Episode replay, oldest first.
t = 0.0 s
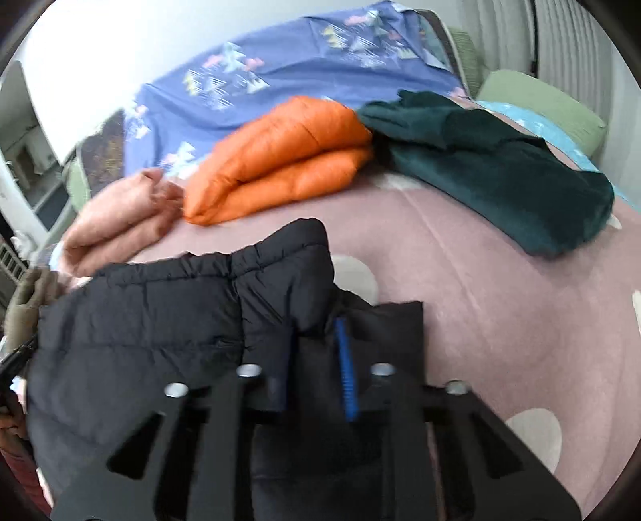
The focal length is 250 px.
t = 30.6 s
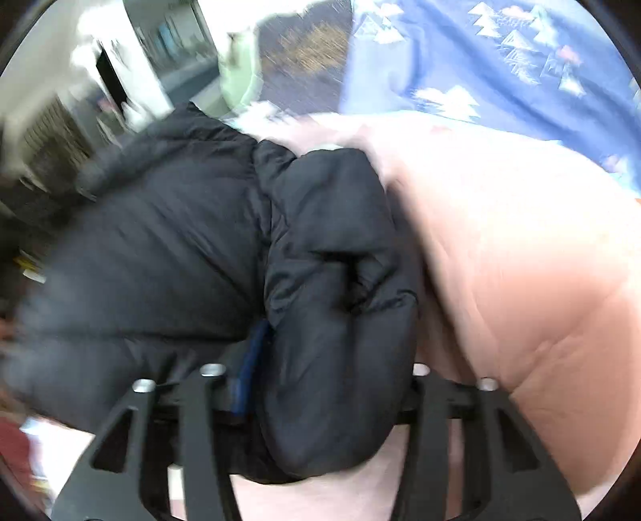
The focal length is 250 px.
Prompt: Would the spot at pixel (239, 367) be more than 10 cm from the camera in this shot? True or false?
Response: false

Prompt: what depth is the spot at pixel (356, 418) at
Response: Approximately 6.3 cm.

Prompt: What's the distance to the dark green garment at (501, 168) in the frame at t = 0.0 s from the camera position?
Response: Maybe 17.2 cm.

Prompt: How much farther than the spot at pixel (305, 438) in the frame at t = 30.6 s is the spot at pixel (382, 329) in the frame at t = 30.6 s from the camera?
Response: Around 2.1 cm, I think.

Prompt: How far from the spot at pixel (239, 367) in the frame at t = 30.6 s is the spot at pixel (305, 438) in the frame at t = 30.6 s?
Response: Looks like 3.4 cm.

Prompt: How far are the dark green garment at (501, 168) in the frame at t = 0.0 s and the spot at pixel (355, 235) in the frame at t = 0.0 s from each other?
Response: Roughly 16.1 cm in a straight line.

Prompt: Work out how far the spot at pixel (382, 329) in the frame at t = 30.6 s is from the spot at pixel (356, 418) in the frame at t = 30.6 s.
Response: They're about 3.2 cm apart.

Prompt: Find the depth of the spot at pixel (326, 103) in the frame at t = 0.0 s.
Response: Around 24.3 cm.

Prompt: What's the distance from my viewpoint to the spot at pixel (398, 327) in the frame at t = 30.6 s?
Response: Depth: 8.2 cm.

